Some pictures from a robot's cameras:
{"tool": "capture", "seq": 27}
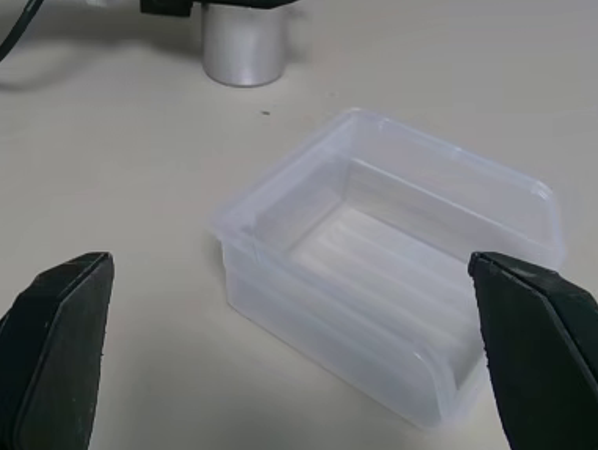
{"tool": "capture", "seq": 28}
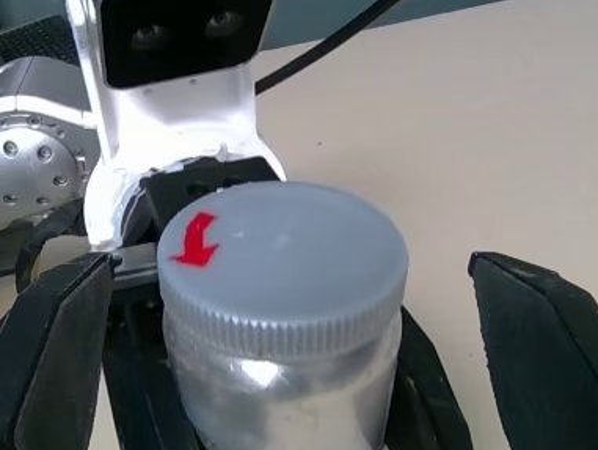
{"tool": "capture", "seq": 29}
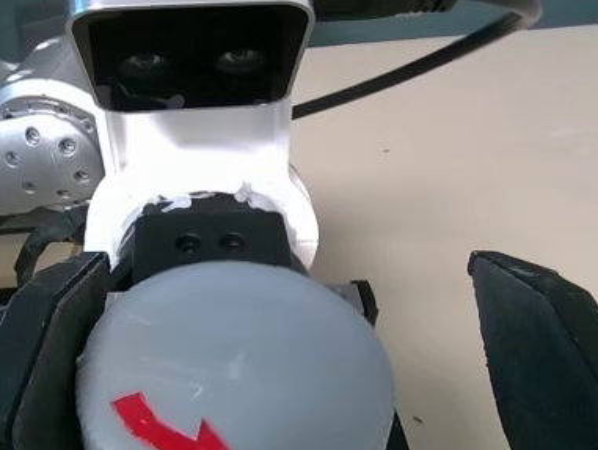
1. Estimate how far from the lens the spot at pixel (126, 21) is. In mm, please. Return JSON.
{"estimate_mm": 129}
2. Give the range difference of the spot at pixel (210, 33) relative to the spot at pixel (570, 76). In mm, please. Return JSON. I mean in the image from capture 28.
{"estimate_mm": -413}
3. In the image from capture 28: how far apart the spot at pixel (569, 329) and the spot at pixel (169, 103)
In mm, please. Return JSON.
{"estimate_mm": 131}
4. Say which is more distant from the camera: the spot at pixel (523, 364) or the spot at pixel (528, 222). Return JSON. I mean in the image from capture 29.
{"estimate": "spot at pixel (528, 222)"}
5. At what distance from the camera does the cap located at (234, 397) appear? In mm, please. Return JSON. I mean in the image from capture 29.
{"estimate_mm": 95}
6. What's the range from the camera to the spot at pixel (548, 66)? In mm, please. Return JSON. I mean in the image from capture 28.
{"estimate_mm": 595}
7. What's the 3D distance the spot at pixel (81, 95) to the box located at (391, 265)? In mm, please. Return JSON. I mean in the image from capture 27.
{"estimate_mm": 211}
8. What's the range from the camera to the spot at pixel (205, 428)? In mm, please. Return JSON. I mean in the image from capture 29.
{"estimate_mm": 91}
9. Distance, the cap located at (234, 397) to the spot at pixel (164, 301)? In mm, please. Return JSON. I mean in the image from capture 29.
{"estimate_mm": 24}
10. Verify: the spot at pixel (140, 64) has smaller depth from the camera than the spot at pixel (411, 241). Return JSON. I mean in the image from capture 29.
{"estimate": true}
